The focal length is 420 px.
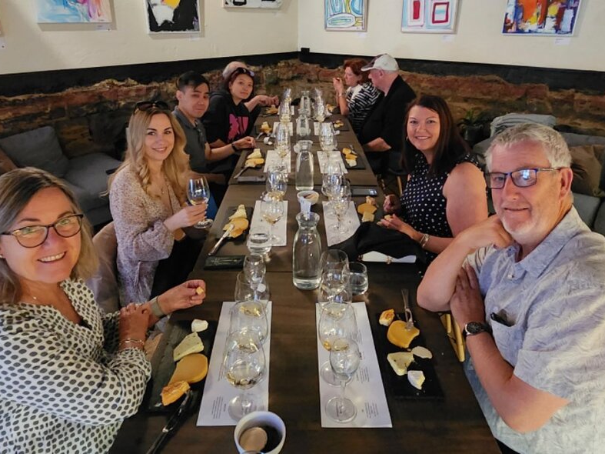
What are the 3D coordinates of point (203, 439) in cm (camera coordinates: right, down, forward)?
(-22, 48, 94)

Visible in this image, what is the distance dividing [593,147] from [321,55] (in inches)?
148

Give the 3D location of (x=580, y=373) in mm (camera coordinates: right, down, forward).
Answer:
(619, 326, 952)

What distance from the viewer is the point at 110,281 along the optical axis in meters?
1.94

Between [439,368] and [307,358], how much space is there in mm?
356

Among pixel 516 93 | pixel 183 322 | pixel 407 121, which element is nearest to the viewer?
pixel 183 322

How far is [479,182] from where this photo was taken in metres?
1.87

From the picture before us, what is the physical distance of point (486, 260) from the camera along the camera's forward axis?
1424 millimetres

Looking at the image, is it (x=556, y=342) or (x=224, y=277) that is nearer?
(x=556, y=342)

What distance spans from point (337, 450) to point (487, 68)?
4.63 m

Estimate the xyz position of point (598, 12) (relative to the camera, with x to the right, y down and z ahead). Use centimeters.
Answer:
(256, -185, 370)

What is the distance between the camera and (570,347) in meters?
0.95

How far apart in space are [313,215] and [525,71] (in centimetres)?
366

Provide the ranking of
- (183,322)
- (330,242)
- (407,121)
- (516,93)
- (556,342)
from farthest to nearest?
(516,93), (407,121), (330,242), (183,322), (556,342)

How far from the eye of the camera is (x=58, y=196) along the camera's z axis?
1.10 metres

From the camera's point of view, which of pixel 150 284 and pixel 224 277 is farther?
pixel 150 284

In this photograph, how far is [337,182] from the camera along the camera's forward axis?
83.3 inches

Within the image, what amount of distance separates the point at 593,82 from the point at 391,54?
7.24ft

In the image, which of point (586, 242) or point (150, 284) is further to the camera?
point (150, 284)

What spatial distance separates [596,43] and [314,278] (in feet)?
12.7

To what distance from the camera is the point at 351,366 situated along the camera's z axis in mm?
1034

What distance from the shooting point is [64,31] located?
3802 mm

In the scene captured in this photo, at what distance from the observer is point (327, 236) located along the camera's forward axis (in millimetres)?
1847
